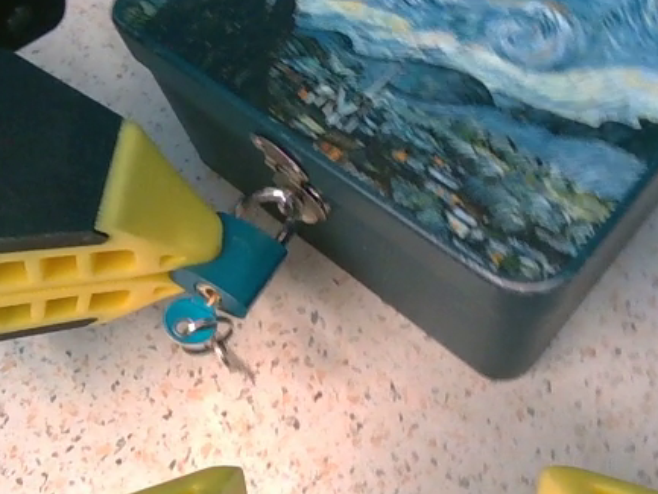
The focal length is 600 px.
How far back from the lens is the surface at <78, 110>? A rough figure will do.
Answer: About 6 inches from the camera.
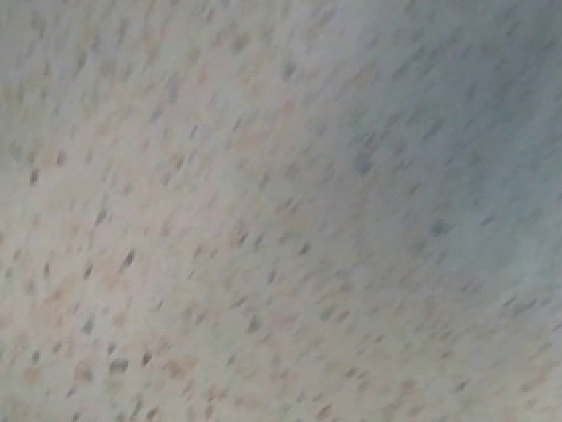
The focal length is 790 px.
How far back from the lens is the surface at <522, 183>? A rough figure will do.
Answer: About 11 inches from the camera.
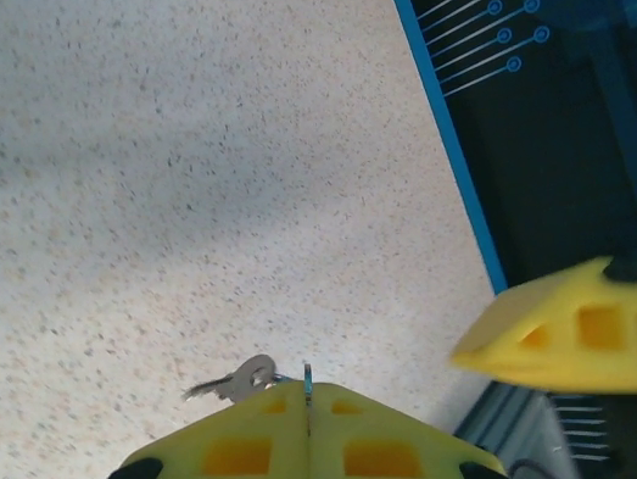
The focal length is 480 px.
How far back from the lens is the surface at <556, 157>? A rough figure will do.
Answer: About 23 inches from the camera.
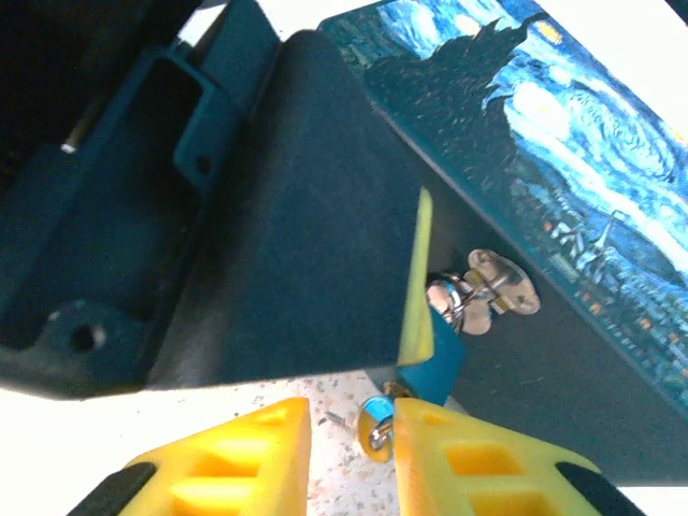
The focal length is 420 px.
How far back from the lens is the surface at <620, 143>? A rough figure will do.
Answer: About 6 inches from the camera.
